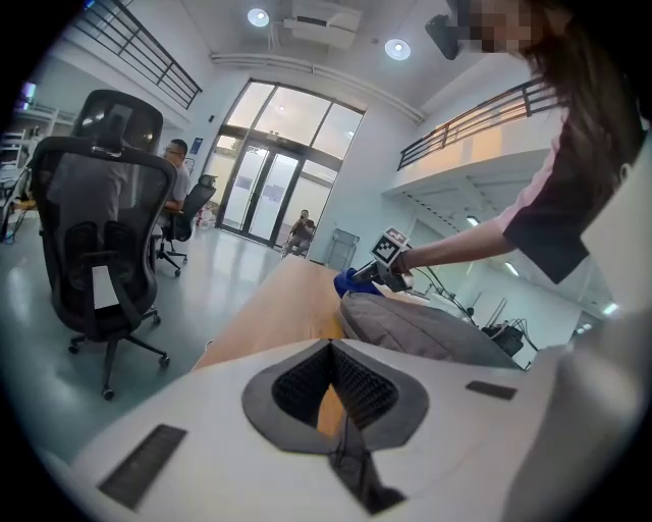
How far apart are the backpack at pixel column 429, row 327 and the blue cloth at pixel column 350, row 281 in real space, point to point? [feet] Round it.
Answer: Around 1 foot, point to point.
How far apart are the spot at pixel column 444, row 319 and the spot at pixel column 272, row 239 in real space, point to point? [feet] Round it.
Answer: Around 13 feet, point to point.
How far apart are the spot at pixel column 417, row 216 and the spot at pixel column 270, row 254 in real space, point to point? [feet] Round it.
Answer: Around 13 feet, point to point.
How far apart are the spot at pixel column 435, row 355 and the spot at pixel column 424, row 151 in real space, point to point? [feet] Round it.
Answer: Around 13 feet, point to point.
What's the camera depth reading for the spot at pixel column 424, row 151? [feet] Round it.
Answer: 8 feet, roughly.
